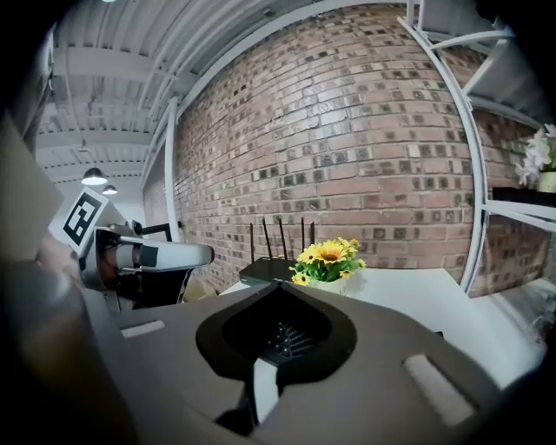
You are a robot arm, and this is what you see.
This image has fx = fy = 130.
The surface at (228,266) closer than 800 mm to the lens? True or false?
False
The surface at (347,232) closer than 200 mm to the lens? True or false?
False
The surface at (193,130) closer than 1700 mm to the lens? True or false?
True
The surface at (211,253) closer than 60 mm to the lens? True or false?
False
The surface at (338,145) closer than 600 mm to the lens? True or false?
True
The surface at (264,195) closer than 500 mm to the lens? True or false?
False
